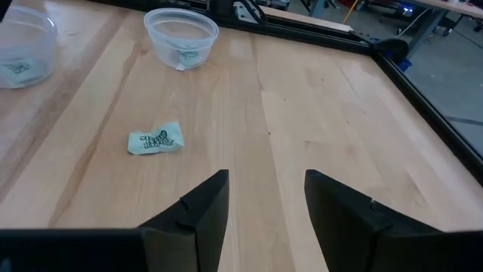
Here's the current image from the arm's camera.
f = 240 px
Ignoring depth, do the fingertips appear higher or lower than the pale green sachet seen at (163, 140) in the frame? The fingertips are lower in the frame.
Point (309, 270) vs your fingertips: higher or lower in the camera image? Point (309, 270) is lower in the camera image.
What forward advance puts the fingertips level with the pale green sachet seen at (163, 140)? Around 0.145 metres to go.
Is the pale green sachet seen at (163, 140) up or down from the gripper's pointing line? Move the gripper down.
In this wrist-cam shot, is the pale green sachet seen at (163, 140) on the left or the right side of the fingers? Left, that's it.
